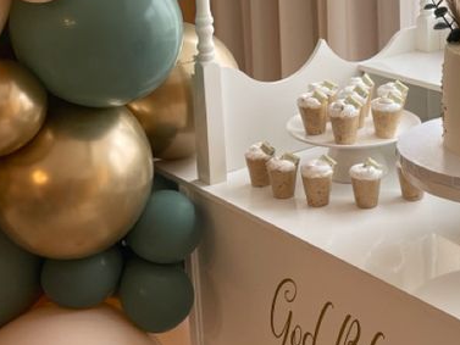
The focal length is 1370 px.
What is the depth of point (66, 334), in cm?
205.9
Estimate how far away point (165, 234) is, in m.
2.129
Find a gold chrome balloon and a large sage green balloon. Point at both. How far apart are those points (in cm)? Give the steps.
Gold chrome balloon: at (73, 183), depth ≈ 198.9 cm
Large sage green balloon: at (101, 33), depth ≈ 194.7 cm
Gap across the image ≈ 22.4 cm
Depth gap = 198.9 − 194.7 = 4.2 cm
Straight-line distance = √(gap across the image² + depth gap²) = √(22.4² + 4.2²) = 22.8 cm
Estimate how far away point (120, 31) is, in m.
1.956
